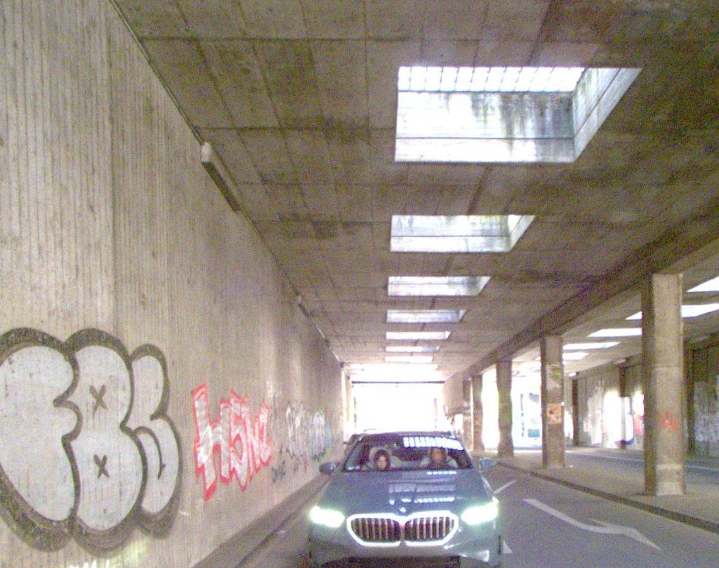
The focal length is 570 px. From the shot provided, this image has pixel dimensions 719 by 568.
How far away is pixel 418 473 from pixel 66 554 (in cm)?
549

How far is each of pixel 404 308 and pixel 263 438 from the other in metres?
7.15

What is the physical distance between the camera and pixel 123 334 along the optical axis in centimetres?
488

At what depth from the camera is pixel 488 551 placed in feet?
15.0

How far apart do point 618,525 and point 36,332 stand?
324 inches

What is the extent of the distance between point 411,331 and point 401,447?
13.0 m

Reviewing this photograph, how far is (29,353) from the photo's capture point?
11.8 feet

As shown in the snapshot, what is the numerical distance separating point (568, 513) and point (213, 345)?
682 cm

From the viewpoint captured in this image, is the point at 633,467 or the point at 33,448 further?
the point at 633,467

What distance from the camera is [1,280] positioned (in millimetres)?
3471

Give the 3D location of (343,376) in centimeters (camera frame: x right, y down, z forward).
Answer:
(-85, 488, 3024)

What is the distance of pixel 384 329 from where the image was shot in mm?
19428

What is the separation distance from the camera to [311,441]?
53.4 feet

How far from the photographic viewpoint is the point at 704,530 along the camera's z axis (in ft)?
23.2

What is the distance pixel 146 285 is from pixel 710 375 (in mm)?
23914

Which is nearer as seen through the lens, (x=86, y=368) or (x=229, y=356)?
(x=86, y=368)

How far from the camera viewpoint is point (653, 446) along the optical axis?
9913mm

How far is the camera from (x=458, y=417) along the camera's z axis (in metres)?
37.0

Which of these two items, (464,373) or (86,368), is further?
(464,373)

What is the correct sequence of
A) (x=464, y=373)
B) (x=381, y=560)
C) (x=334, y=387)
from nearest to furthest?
(x=381, y=560), (x=334, y=387), (x=464, y=373)

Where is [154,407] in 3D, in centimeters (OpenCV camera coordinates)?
(-190, 115, 532)

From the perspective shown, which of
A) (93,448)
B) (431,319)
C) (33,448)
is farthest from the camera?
(431,319)

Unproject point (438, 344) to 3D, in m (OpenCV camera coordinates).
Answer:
(3.15, 2.39, 22.90)
